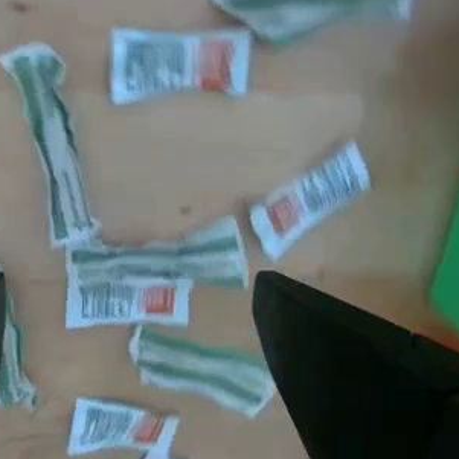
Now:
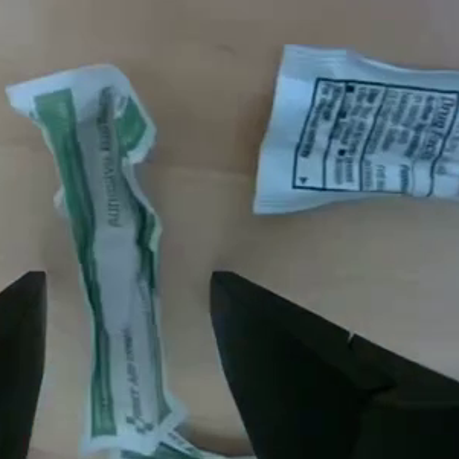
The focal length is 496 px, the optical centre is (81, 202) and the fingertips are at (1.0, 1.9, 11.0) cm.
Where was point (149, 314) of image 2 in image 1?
[74, 164]
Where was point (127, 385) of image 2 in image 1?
[70, 204]
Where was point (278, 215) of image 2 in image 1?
[123, 105]
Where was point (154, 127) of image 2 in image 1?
[65, 66]
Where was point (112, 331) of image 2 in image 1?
[58, 173]
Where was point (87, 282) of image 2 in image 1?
[42, 149]
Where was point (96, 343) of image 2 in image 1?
[51, 181]
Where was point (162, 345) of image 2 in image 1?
[84, 186]
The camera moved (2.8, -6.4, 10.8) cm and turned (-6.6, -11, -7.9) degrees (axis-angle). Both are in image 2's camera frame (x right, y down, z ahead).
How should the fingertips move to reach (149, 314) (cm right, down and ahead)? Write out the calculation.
Match in image 1: (74, 164)
Lens distortion: small
With the camera's turn undone = (74, 164) rotated by (6.6, 11, 7.9) degrees = (180, 111)
Disparity in y = 111 - 314 = -203 px
Pixels from centre = 111 - 202 = -91 px
Depth = (focal length · move down - pixels from centre · move ahead) / disparity = (496 · (-6.4) - (-91) · 10.8) / (-203) = (-3174.4 - (-982.8)) / (-203) = -2191.6 / (-203) = 10.8 cm
Right of the camera = (x - centre x) · depth / focal length = (149 - 81) · 10.8 / 496 = 1.5 cm
Down from the camera = (y - centre y) · depth / focal length = (314 - 202) · 10.8 / 496 = 2.4 cm
Offset = (right, down, depth) - fingertips = (1.5, 2.4, 10.8) - (1.0, 1.9, 11.0) = (0.5, 0.5, -0.2) cm
Between the fingers? yes
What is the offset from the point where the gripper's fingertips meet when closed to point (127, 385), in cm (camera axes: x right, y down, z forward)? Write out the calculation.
Match in image 1: (70, 204)
Lens distortion: small
With the camera's turn undone = (70, 204) rotated by (6.6, 11, 7.9) degrees = (170, 151)
Disparity in y = 151 - 385 = -234 px
Pixels from centre = 151 - 202 = -51 px
Depth = (focal length · move down - pixels from centre · move ahead) / disparity = (496 · (-6.4) - (-51) · 10.8) / (-234) = (-3174.4 - (-550.8)) / (-234) = -2623.6 / (-234) = 11.2 cm
Right of the camera = (x - centre x) · depth / focal length = (127 - 81) · 11.2 / 496 = 1.0 cm
Down from the camera = (y - centre y) · depth / focal length = (385 - 202) · 11.2 / 496 = 4.1 cm
Offset = (right, down, depth) - fingertips = (1.0, 4.1, 11.2) - (1.0, 1.9, 11.0) = (0.0, 2.2, 0.2) cm
Between the fingers? no
